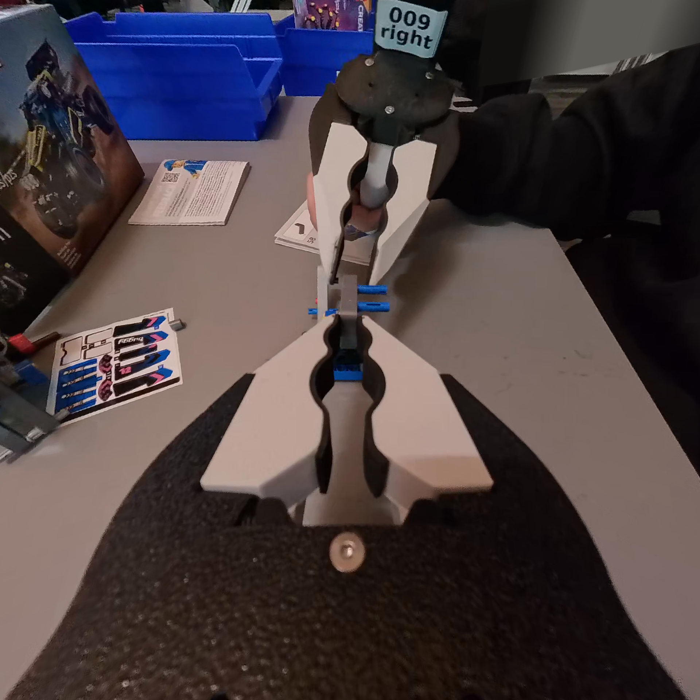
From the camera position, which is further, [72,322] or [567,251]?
[567,251]

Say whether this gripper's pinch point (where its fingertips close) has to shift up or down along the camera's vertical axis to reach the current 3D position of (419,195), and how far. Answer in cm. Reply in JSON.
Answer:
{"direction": "up", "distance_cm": 7.6}

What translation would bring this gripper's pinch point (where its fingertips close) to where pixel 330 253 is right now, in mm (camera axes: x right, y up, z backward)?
(-11, 40, -11)

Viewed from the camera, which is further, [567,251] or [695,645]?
[567,251]

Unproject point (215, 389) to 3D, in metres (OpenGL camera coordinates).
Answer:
(-0.093, -0.027, -0.204)

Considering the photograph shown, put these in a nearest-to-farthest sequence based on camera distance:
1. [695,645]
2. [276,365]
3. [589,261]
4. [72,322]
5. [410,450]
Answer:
[410,450] → [276,365] → [695,645] → [72,322] → [589,261]

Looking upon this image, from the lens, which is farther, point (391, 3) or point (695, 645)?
point (391, 3)

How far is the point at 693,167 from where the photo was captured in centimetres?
22.9

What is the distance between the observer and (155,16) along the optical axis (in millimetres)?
466

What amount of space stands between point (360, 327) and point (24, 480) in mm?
216

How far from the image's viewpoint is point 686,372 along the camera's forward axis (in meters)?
0.202

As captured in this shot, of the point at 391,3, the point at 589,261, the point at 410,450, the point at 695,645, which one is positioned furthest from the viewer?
the point at 589,261

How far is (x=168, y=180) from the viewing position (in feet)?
1.153

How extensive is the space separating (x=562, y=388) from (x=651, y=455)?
57 millimetres

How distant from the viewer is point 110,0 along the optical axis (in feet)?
7.132

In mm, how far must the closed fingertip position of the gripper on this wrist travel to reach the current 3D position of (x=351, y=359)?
44

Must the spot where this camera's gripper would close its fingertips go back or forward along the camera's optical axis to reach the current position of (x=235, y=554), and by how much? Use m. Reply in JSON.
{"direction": "back", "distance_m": 0.103}

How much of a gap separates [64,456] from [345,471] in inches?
6.69

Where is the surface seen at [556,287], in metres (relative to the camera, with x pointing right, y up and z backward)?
(0.182, 0.056, -0.260)

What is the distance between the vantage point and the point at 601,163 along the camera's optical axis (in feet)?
0.913

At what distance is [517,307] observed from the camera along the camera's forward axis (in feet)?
0.806

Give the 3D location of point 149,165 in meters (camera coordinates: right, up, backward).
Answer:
(-0.268, 0.246, -0.391)

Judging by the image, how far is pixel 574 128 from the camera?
0.906 ft

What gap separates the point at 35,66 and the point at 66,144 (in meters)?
0.052

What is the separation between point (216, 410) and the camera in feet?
0.272

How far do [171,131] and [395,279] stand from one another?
42.3 cm

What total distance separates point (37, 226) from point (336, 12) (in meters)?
0.646
